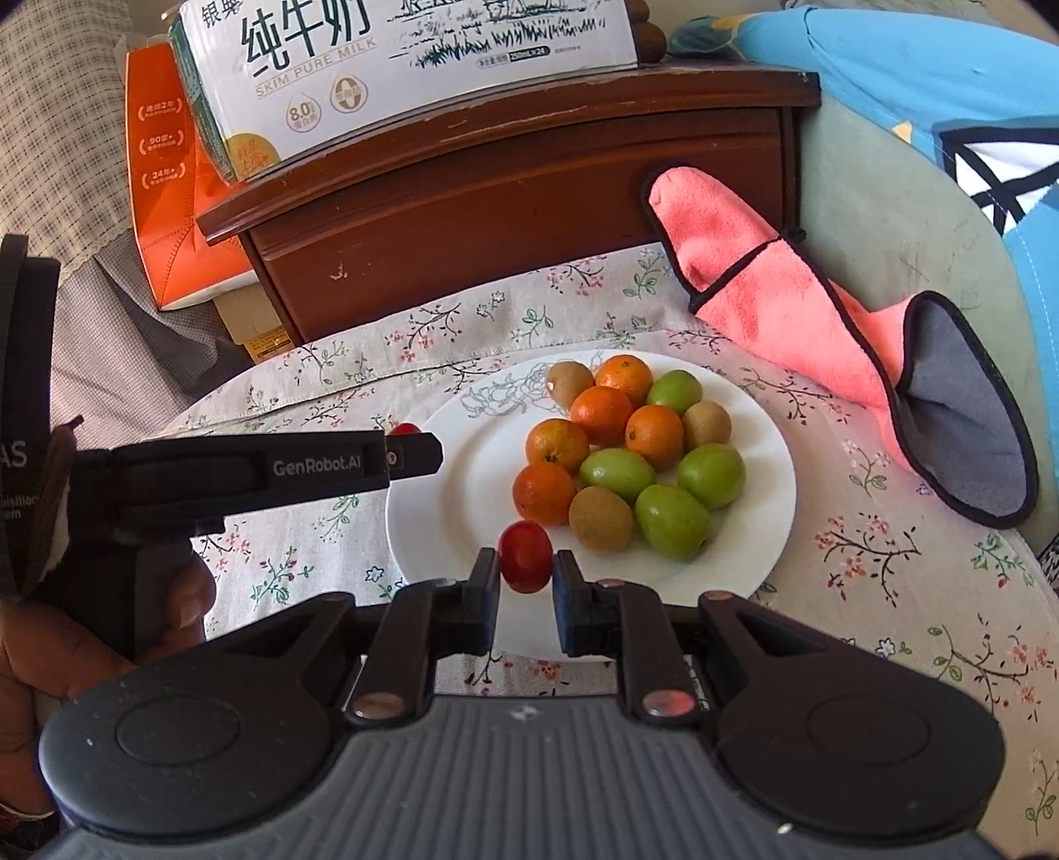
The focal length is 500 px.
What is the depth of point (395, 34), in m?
0.267
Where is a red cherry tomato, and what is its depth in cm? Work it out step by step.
Pixel: (524, 554)
Endpoints: (522, 520), (531, 593)
Size in pixels = sqrt((531 - 522)^2 + (593 - 520)^2) = 74 px
Physical size ≈ 2.1 cm
Depth = focal length * physical size / size in pixels = 500 * 2.1 / 74 = 14.2 cm
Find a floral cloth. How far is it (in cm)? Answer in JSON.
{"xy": [893, 583], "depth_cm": 16.9}
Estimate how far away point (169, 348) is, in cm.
47.4
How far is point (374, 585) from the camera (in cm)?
23.3
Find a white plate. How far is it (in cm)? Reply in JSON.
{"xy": [437, 503], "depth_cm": 25.0}
